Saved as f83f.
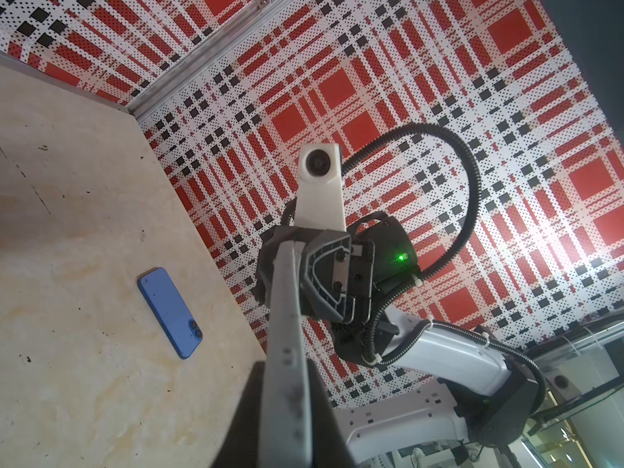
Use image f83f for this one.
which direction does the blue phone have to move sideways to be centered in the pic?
right

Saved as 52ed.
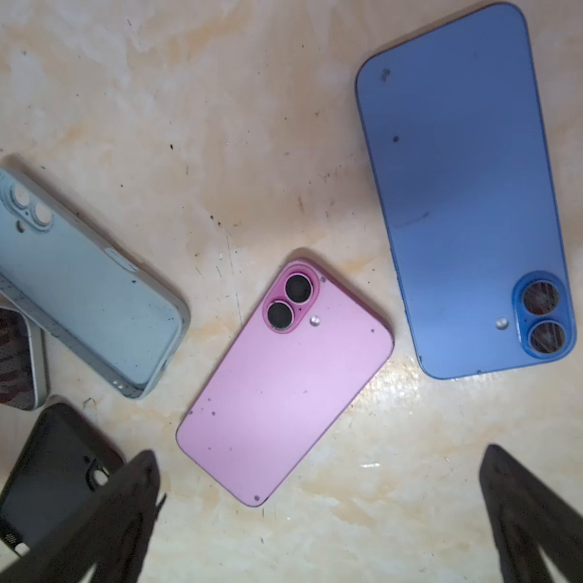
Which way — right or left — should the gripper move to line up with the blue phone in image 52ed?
right

